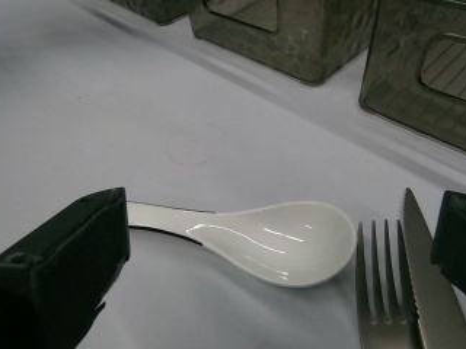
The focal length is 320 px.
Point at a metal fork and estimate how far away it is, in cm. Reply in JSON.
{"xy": [388, 327], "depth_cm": 12.4}
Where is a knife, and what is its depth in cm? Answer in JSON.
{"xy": [443, 326], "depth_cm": 12.1}
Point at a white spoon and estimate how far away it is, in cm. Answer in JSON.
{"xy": [289, 242], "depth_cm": 14.7}
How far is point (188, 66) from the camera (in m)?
0.27
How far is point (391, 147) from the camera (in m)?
0.19
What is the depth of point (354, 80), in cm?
23.2
